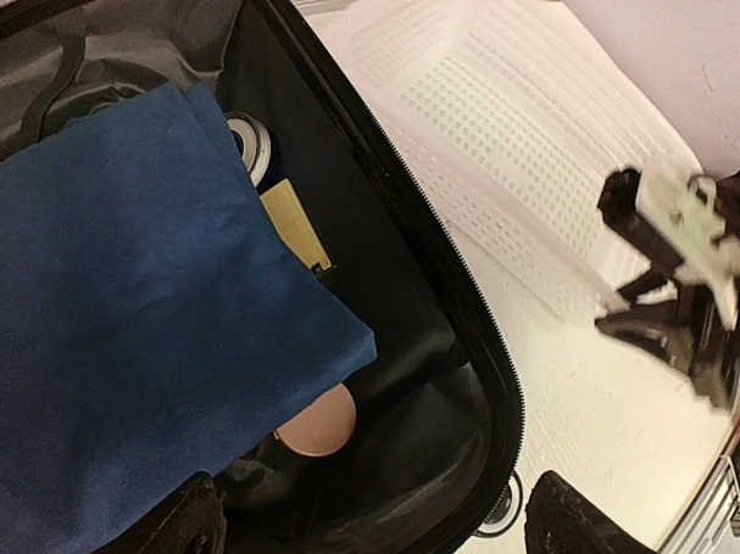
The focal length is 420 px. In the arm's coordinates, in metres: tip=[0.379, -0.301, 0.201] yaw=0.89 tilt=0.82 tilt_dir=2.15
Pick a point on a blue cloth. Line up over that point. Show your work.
Blue cloth: at (166, 331)
Going straight down, the gripper lands at: (296, 452)
Gap right in the image ≈ -0.072 m
Gap up in the image ≈ 0.055 m
Image right, in the arm's axes = (cos(yaw), sin(yaw)) = (cos(0.89), sin(0.89)) = (0.629, 0.777)
Image up, in the arm's axes = (-sin(yaw), cos(yaw)) = (-0.777, 0.629)
Move = gap right × image right + gap up × image up = -0.072 × (0.629, 0.777) + 0.055 × (-0.777, 0.629) = (-0.088, -0.021) m
Target = tip + move = (0.379, -0.301) + (-0.088, -0.021) = (0.291, -0.322) m
Length of the move = √((-0.088)² + (-0.021)²) = 0.090 m
Already lined up (within 0.02 m)? 0.090 ≥ 0.02, so no
